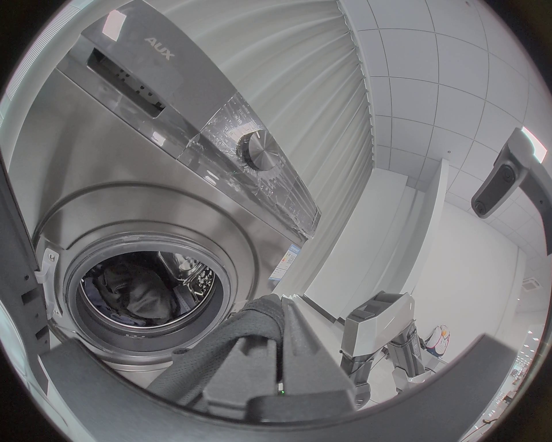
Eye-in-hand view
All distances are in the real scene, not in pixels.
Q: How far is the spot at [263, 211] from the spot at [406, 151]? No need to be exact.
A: 276cm
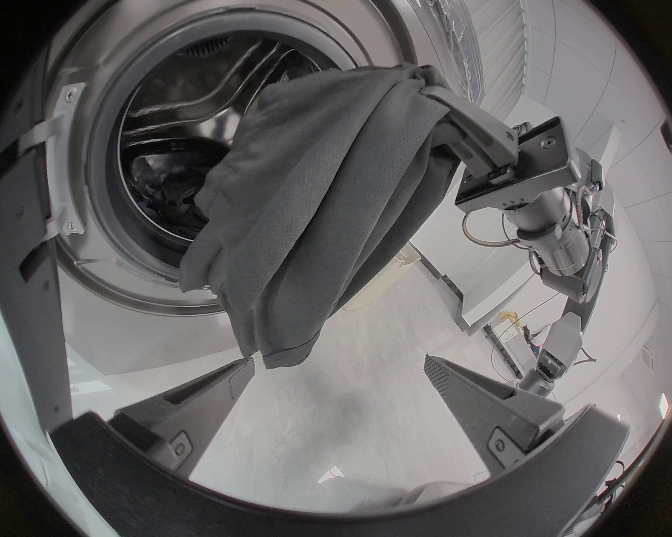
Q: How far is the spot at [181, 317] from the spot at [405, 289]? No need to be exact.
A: 143cm
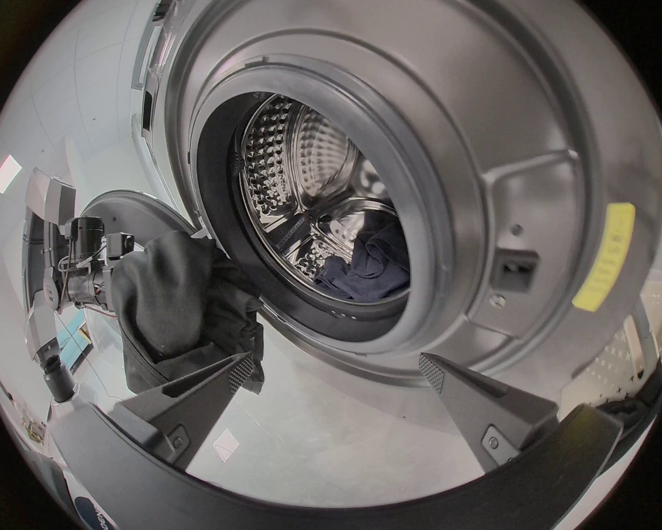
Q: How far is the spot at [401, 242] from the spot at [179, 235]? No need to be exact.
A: 30cm
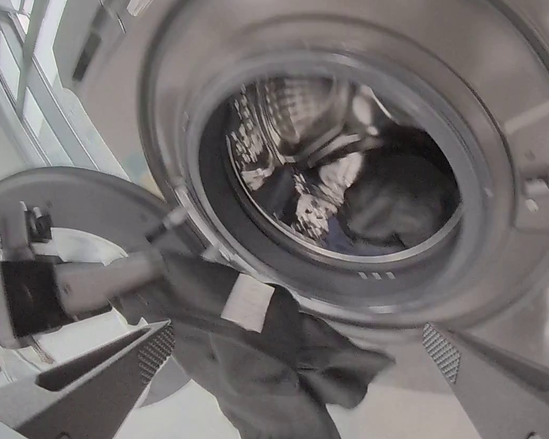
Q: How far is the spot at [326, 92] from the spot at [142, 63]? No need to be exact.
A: 33cm
